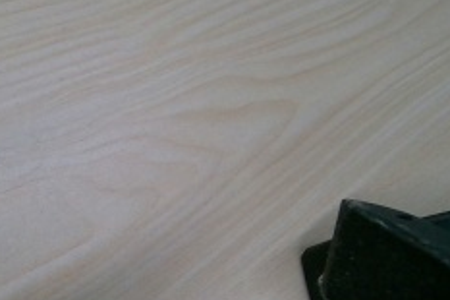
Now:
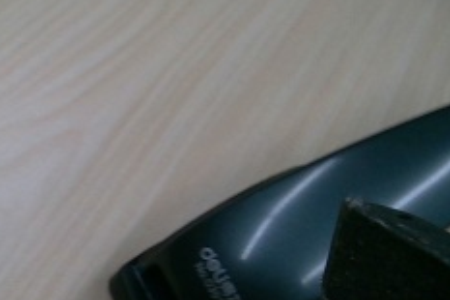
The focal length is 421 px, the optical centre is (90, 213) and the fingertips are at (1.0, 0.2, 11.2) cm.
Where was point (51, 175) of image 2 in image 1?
[263, 135]
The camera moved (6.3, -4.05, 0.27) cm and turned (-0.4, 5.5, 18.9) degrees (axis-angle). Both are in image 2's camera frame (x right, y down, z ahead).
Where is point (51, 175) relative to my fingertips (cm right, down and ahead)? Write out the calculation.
Match in image 1: (263, 135)
Lens distortion: small
With the camera's turn undone = (263, 135) rotated by (0.4, -5.5, -18.9) degrees = (185, 91)
Parallax in x = 185 - 51 = 134 px
Pixels from centre = 185 - 90 = 95 px
Depth = (focal length * move right - pixels from centre * move ahead) / parallax = (421 * 6.3 - 95 * 0.27) / 134 = (2652.3 - 25.65) / 134 = 2626.65 / 134 = 19.6 cm
Right of the camera = (x - centre x) * depth / focal length = (51 - 90) * 19.6 / 421 = -1.8 cm
Down from the camera = (y - centre y) * depth / focal length = (175 - 213) * 19.6 / 421 = -1.8 cm
Offset = (right, down, depth) - fingertips = (-1.8, -1.8, 19.6) - (1.0, 0.2, 11.2) = (-2.8, -2.0, 8.4) cm
If I closed now, would that point be between the fingertips? no
